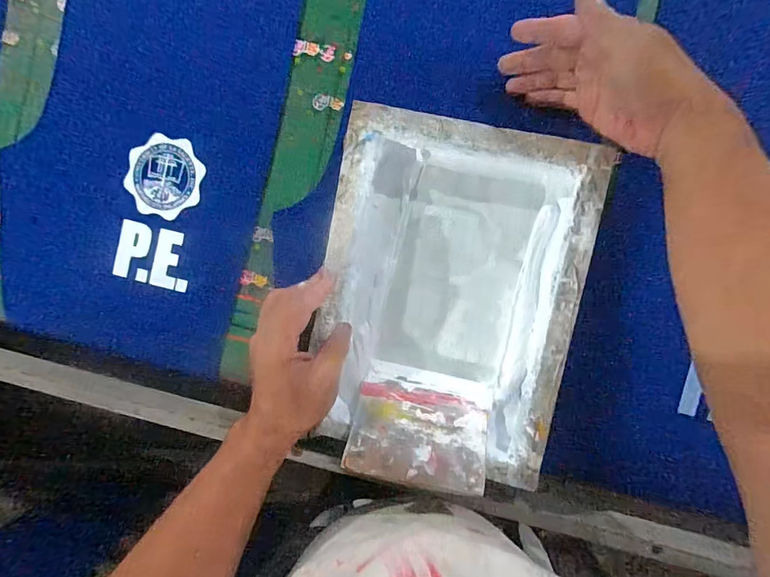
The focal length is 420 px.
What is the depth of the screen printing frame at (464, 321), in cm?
41.4
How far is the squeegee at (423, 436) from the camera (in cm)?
40.0
